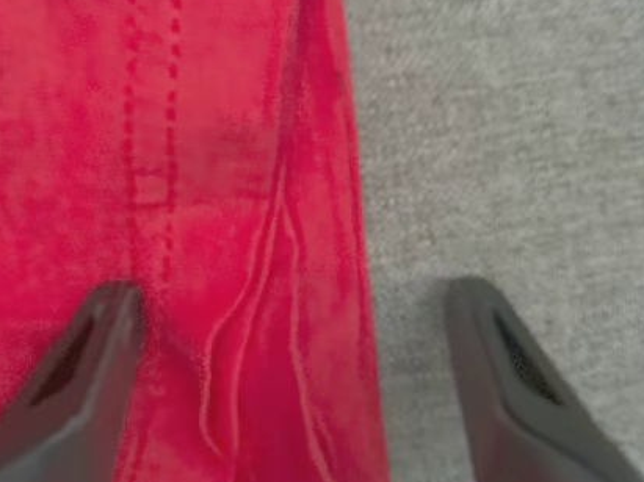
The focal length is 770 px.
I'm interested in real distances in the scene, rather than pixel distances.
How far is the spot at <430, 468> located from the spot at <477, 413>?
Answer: 1.8 cm.
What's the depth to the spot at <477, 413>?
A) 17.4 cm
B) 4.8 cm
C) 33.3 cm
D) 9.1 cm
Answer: D
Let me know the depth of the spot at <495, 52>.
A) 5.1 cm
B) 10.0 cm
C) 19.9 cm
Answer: B
